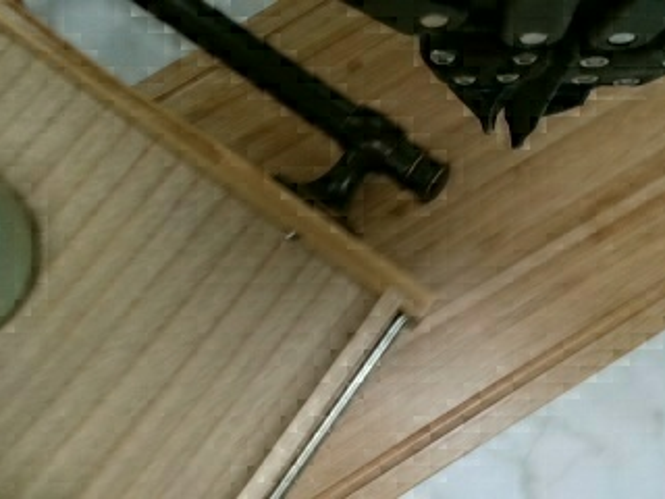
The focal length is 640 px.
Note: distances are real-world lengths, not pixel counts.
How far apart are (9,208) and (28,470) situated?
145 mm

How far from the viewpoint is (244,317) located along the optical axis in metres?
0.373

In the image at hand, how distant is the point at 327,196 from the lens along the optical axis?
307 millimetres

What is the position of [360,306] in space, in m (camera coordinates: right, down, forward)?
(0.016, 0.033, 0.367)

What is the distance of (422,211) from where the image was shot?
15.34 inches

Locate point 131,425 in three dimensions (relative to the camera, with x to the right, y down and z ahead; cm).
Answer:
(-11.1, 9.8, 37.0)

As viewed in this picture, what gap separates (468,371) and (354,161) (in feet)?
0.471

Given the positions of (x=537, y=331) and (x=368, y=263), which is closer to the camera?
(x=368, y=263)

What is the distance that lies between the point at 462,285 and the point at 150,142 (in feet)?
0.673

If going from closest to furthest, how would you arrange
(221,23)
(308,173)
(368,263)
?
(368,263) < (221,23) < (308,173)

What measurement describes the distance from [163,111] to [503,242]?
0.675 feet

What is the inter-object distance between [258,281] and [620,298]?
8.41 inches

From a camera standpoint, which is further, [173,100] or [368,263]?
[173,100]

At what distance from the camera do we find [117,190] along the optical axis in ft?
1.283

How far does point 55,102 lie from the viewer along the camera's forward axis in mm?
402

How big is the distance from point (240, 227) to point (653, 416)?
0.880 feet

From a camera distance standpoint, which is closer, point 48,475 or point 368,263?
point 368,263

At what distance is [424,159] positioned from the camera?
12.61 inches

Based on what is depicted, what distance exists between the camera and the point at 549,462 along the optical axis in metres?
0.372

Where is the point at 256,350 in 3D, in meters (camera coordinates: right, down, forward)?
(-0.043, 0.057, 0.369)

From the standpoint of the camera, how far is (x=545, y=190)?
0.384 m

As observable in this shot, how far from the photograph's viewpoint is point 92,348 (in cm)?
37.9

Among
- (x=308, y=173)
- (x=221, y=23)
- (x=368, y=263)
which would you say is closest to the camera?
(x=368, y=263)
